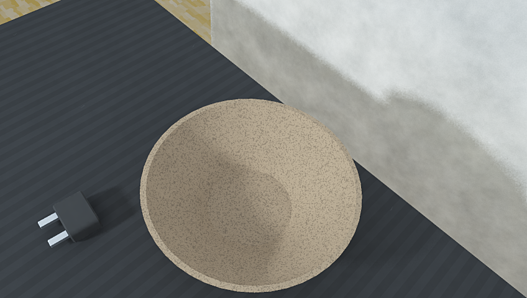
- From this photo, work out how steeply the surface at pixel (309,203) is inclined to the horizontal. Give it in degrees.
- 39°
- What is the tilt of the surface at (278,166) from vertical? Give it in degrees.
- 51°
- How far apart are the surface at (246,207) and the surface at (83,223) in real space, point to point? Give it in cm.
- 14.8 cm
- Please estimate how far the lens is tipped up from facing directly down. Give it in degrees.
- 35°
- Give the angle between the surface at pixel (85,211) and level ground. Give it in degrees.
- 0°
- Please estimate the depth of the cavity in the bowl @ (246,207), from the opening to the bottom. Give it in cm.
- 4.7 cm
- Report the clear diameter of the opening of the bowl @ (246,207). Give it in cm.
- 18.4 cm
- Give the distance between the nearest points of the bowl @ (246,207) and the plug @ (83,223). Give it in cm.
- 5.8 cm
